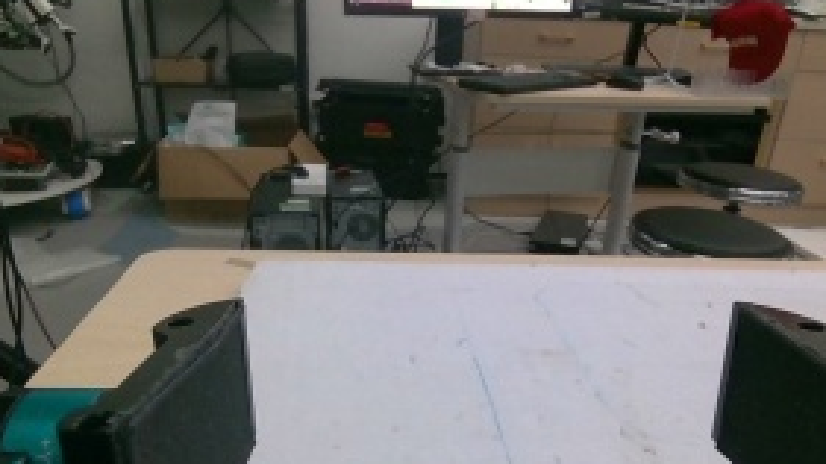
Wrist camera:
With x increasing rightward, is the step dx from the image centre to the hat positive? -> Yes
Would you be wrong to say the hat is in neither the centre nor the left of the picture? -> No
